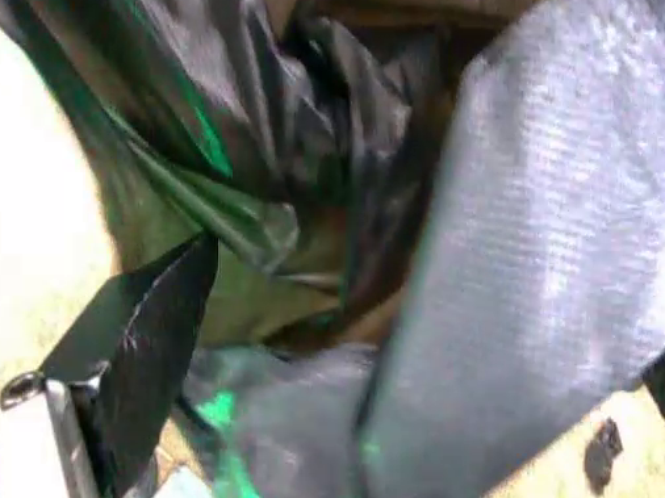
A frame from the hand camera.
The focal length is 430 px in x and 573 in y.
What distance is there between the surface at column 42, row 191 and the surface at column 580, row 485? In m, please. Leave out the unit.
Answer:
0.51
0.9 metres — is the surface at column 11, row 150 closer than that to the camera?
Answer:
yes
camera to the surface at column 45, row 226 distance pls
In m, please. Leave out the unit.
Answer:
0.38
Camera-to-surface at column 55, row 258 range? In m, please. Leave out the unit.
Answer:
0.37
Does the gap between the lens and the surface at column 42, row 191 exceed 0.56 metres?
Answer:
no
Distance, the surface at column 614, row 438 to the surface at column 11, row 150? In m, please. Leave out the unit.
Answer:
0.58
